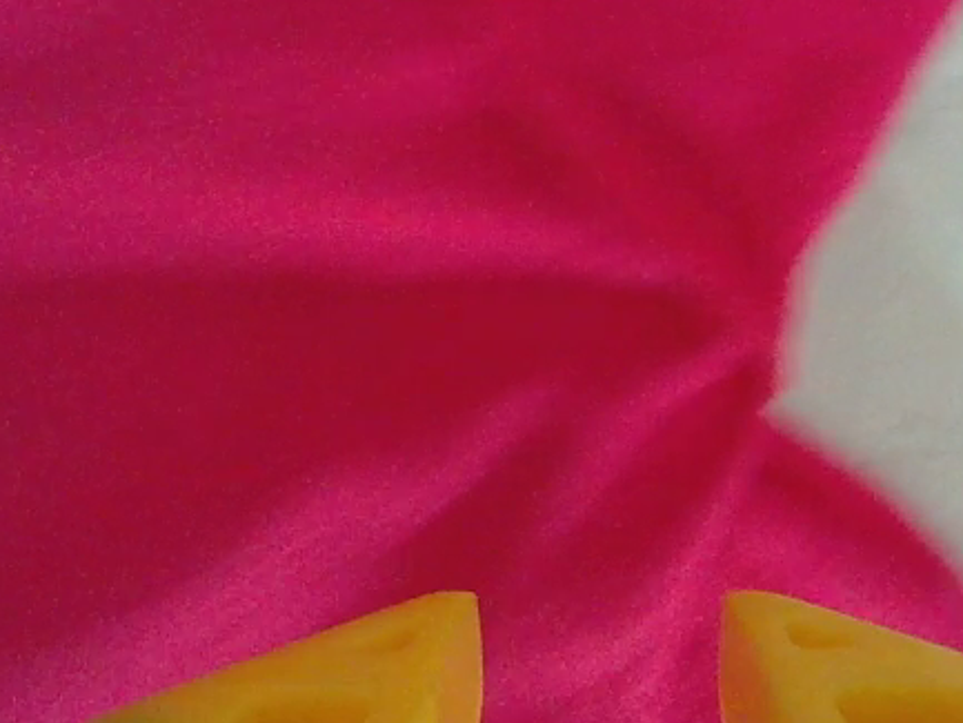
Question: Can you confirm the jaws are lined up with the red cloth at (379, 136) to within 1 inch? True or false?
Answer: false

